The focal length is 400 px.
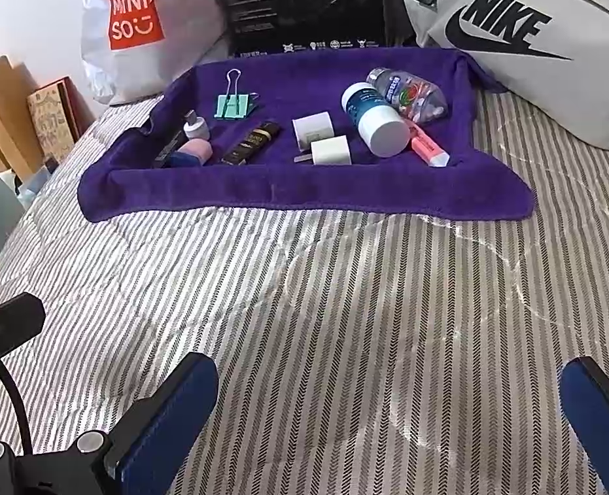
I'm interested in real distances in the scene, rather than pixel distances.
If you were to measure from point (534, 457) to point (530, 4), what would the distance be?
1.124 feet

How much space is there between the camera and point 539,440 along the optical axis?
6.36 inches

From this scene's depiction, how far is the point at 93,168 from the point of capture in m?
0.349

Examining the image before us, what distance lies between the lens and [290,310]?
0.253 m

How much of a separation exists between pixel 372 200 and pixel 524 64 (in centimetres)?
19.2

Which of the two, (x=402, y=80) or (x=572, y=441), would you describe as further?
(x=402, y=80)

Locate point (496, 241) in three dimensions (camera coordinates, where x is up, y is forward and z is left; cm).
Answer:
(0.4, 24.5, -12.6)

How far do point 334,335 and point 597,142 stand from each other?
276 millimetres

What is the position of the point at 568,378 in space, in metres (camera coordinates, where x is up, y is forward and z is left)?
(-0.038, 0.090, -0.071)

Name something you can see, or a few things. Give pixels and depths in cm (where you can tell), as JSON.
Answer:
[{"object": "clear bottle", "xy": [409, 94]}, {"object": "purple towel", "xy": [317, 195], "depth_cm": 29.1}, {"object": "dark brown tube", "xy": [250, 143], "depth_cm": 35.7}, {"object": "green binder clip", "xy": [233, 104], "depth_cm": 40.6}, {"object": "white-capped bottle", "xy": [376, 117], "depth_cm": 30.0}, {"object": "pink highlighter", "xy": [426, 146], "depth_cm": 29.7}]

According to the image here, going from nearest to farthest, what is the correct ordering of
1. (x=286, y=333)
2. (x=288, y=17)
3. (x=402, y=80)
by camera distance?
(x=286, y=333) → (x=402, y=80) → (x=288, y=17)

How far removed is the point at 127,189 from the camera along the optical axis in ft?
1.157

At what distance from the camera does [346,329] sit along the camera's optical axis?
0.234 meters

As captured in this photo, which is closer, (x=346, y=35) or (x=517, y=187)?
(x=517, y=187)

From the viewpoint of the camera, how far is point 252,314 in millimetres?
258

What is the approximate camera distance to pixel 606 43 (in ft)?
0.691

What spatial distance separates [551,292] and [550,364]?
0.049 m

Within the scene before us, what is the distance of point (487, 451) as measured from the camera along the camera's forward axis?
16.7cm
